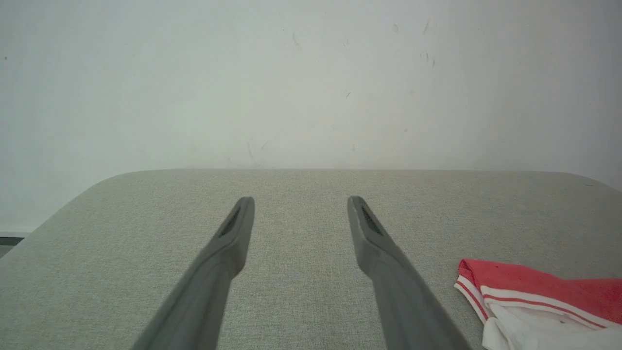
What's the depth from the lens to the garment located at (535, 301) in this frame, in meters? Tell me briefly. Close to 0.204 meters.
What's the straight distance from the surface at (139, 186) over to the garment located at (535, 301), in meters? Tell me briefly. Straight line: 0.567 meters.
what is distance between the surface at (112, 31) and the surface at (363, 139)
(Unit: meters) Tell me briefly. Straight line: 0.597 meters.
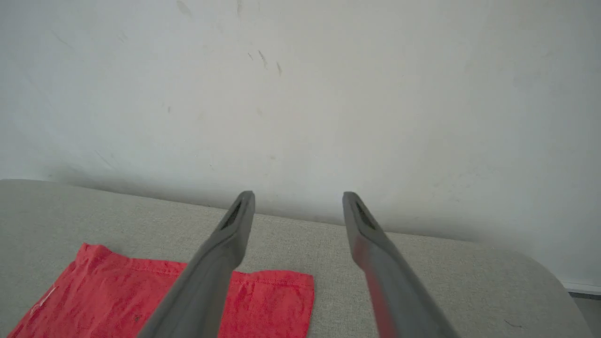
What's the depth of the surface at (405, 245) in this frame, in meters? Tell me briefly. Close to 0.341 meters.
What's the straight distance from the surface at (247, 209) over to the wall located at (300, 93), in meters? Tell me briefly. Straight line: 0.226 meters.
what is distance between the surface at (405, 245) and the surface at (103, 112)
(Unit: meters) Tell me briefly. Straight line: 0.546 meters.
